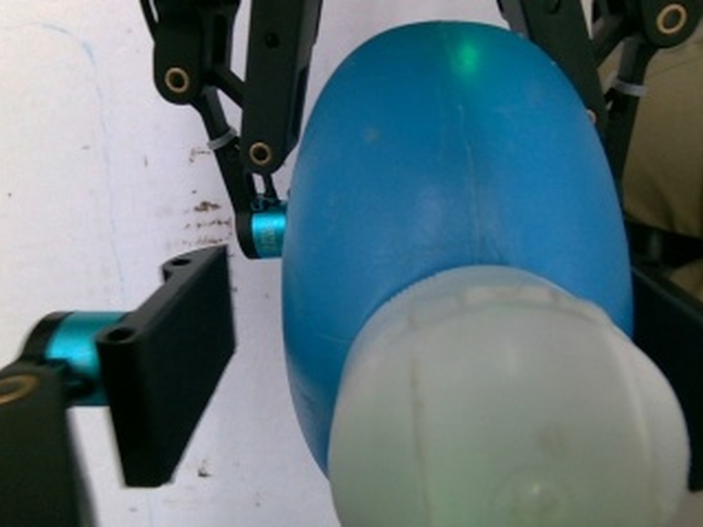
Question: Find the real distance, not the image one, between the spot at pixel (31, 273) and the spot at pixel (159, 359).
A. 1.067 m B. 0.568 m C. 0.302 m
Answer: C

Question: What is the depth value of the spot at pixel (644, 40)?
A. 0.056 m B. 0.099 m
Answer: B

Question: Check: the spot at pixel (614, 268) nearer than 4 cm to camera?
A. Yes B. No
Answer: B

